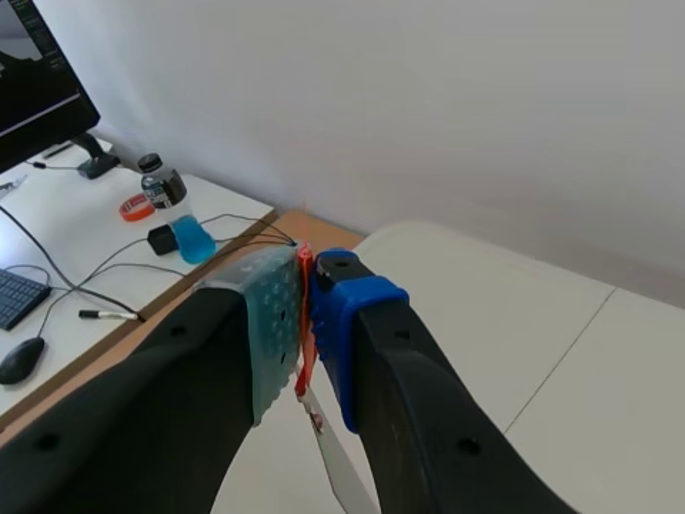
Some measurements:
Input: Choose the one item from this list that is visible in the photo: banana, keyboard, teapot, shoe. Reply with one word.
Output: Keyboard
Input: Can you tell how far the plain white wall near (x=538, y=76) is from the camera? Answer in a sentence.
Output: The depth of the plain white wall near (x=538, y=76) is 0.589 m.
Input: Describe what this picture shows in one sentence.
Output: A black two-fingered gripper with blue and pale teal pads holds a thin item with a red part above a white surface, beside a desk with a monitor, a bottle and computer accessories.
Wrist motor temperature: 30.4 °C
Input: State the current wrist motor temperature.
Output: 30.4 °C
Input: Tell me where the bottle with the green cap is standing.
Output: The bottle's cap is black, not green, and it is standing on the white desk at the left.
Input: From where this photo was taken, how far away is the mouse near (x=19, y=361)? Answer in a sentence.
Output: The scene depth at the mouse near (x=19, y=361) is 0.970 m.
